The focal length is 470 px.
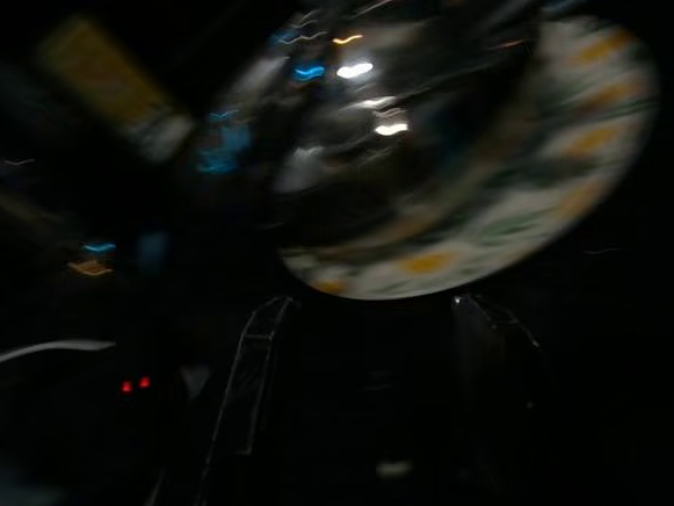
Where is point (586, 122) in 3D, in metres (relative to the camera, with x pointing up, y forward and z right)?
(0.053, 0.187, 0.101)

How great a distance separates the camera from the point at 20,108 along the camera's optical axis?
1.239 ft

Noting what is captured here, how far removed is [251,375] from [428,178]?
0.464 feet

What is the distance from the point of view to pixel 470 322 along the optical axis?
97 mm

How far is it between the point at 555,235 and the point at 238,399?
0.459ft

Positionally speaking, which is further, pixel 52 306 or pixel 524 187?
pixel 52 306

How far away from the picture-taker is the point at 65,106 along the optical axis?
1.398ft

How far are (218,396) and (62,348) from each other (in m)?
0.256

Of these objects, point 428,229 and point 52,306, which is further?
point 52,306

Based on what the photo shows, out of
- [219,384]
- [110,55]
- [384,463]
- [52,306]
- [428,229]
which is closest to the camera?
[219,384]

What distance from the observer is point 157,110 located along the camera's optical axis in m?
0.473

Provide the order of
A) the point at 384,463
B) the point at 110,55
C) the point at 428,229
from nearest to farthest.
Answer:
1. the point at 384,463
2. the point at 428,229
3. the point at 110,55

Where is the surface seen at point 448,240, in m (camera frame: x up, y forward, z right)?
(0.005, 0.193, 0.046)

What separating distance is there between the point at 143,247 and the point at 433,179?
23.7cm

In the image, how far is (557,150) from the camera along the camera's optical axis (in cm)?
18.7

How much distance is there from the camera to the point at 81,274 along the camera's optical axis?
348 mm

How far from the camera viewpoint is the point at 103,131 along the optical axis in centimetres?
45.0

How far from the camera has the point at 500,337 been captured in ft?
0.269

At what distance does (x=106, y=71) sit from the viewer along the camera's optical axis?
45.0cm

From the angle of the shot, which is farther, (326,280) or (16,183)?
(16,183)

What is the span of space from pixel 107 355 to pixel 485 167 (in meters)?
0.211

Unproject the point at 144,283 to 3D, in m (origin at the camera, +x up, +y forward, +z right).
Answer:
(-0.020, 0.308, -0.126)

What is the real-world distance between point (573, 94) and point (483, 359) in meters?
0.156
